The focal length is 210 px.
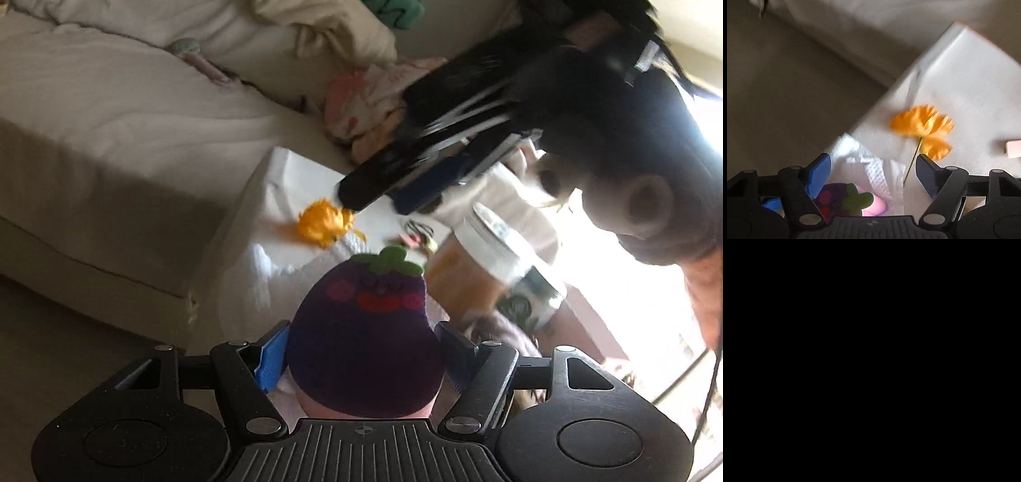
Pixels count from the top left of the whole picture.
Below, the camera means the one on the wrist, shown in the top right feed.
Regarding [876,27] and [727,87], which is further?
[727,87]

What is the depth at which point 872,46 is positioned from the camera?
487 mm

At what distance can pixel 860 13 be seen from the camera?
1.424 ft

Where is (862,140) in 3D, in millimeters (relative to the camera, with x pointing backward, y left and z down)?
(-270, 14, 27)

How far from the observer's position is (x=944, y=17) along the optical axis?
0.383 m

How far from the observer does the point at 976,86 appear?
0.270 m

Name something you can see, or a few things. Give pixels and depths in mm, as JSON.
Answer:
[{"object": "white-covered table", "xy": [968, 74], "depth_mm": 275}, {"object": "orange fabric flower", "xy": [923, 127], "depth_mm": 240}]

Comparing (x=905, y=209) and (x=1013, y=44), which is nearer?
(x=905, y=209)

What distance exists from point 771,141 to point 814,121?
23.0cm

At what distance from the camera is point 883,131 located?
10.65 inches

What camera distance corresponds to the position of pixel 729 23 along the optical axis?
107.9 cm

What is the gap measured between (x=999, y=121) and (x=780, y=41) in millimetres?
1064

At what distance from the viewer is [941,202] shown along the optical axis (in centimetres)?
6.6

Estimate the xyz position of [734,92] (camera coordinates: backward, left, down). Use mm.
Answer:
(-948, 752, -137)

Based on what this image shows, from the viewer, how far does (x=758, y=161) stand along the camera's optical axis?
2.774ft

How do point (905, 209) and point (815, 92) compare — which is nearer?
point (905, 209)

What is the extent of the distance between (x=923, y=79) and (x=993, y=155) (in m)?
0.142

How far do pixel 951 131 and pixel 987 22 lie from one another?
280 millimetres
